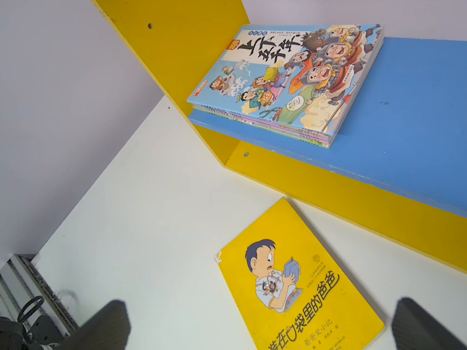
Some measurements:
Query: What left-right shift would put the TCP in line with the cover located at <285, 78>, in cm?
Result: Around 3.6 centimetres right.
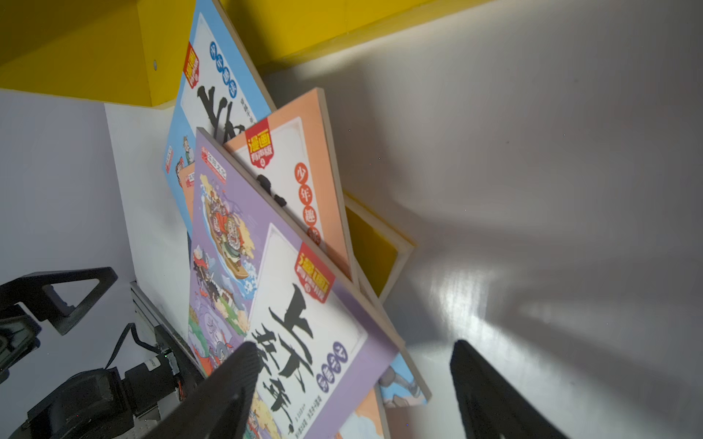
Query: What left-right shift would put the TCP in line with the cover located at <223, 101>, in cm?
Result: Around 8.0 centimetres left.
